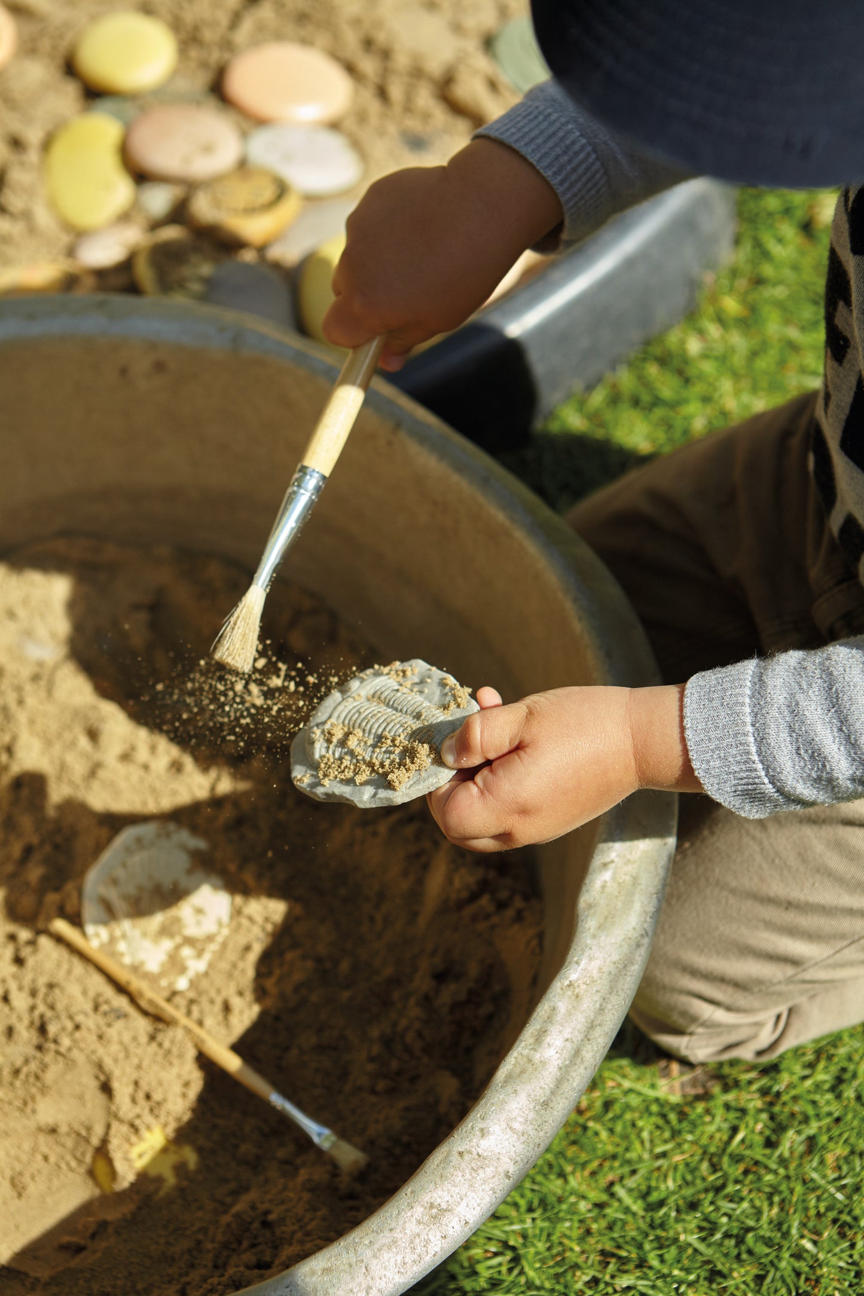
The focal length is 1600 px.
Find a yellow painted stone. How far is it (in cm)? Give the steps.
Pixel: (88, 173)
Endpoints: (86, 113), (92, 228)
Apparent size = sqrt((92 - 86)^2 + (228 - 113)^2) = 115 px
Actual size ≈ 6.9 cm
Depth = focal length * actual size / apparent size = 1600 * 6.9 / 115 = 96.0 cm
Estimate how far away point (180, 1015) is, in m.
0.636
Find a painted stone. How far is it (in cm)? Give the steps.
Pixel: (288, 85)
Endpoints: (224, 75), (353, 94)
Apparent size = sqrt((353 - 224)^2 + (94 - 75)^2) = 130 px
Actual size ≈ 8.0 cm
Depth = focal length * actual size / apparent size = 1600 * 8.0 / 130 = 98.5 cm
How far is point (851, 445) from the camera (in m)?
0.587
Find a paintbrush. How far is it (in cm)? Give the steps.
Pixel: (298, 503)
Endpoints: (226, 664), (378, 337)
Apparent size = sqrt((378 - 226)^2 + (664 - 337)^2) = 361 px
Actual size ≈ 13.2 cm
Depth = focal length * actual size / apparent size = 1600 * 13.2 / 361 = 58.5 cm
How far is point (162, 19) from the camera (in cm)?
103.9
